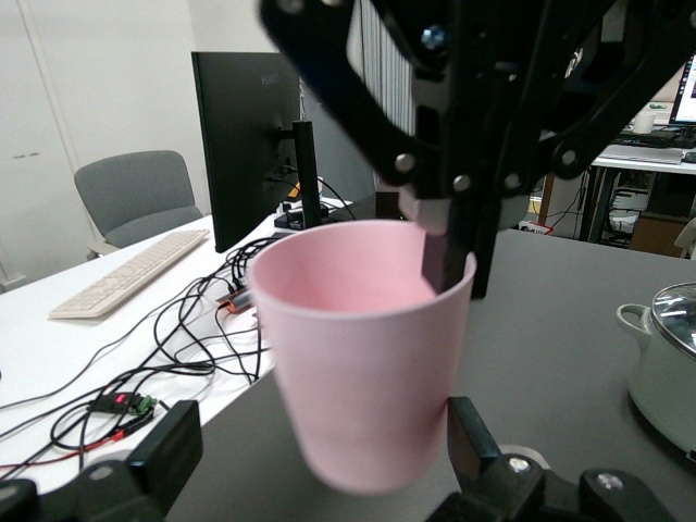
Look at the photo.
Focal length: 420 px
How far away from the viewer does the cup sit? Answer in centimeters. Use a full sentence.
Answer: The distance between the camera and the cup comes out to 12.4cm.
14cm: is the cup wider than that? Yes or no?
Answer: No
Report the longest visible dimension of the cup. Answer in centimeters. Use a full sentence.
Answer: Taking its longest dimension, the cup measures about 10.4cm.
